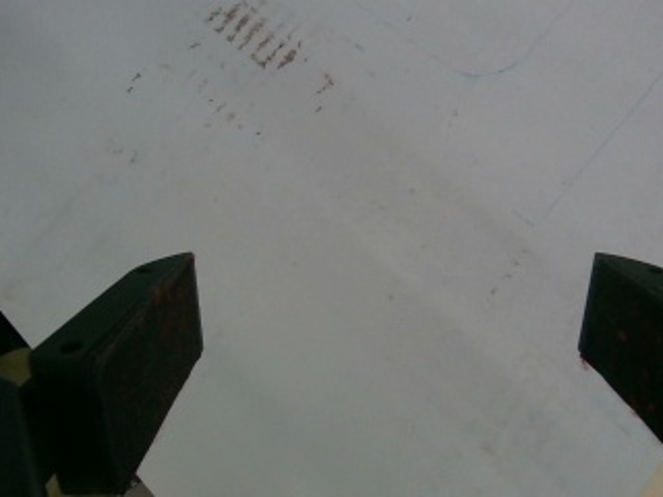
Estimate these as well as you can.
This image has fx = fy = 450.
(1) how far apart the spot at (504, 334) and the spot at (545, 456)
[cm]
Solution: About 7 centimetres.
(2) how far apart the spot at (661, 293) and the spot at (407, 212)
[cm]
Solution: About 21 centimetres.
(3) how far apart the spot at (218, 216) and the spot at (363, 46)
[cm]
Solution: About 16 centimetres.
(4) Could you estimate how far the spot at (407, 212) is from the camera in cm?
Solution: About 28 centimetres.
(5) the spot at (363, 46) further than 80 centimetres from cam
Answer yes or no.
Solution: No.
